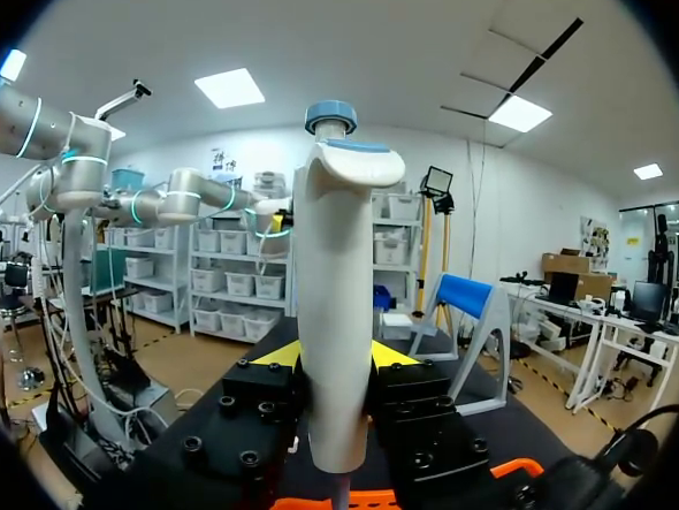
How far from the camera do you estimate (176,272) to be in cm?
224.9

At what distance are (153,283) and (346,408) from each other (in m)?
3.245

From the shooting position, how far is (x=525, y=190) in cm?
259.7

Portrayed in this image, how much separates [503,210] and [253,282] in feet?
10.344

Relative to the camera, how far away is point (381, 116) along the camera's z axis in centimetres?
246.3

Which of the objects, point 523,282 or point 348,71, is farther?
point 523,282

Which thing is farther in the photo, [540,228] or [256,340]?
[540,228]

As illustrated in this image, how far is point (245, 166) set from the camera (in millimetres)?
2756

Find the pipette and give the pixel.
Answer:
(335, 319)

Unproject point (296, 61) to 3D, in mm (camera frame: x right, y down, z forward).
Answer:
(-363, -1640, 1556)

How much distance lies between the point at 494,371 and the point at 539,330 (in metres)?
0.973

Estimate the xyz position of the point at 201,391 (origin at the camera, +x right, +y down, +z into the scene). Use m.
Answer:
(-0.997, 0.996, 1.350)

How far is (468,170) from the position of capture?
263.6 centimetres

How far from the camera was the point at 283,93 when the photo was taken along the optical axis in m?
2.060

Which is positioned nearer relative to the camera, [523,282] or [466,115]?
[523,282]

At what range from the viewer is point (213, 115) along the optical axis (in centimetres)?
234.2

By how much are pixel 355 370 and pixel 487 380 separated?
2.066ft

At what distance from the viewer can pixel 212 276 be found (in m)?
2.243
